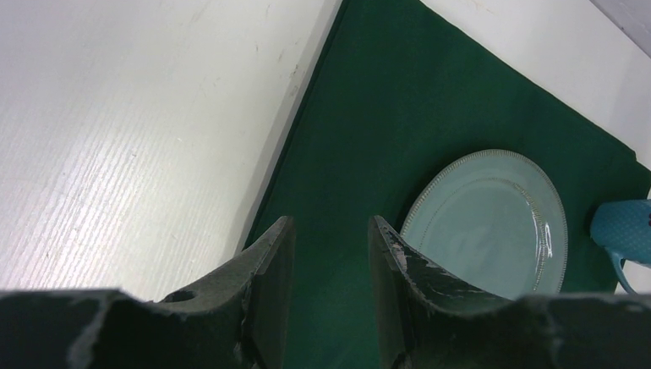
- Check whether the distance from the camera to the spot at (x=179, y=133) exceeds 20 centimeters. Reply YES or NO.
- YES
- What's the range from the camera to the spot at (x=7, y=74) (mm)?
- Around 229 millimeters.
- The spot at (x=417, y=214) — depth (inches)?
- The camera is 12.6 inches from the spot at (x=417, y=214).
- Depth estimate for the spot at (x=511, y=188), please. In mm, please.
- 365 millimeters or so.
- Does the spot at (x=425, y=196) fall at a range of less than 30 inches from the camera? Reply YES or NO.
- YES
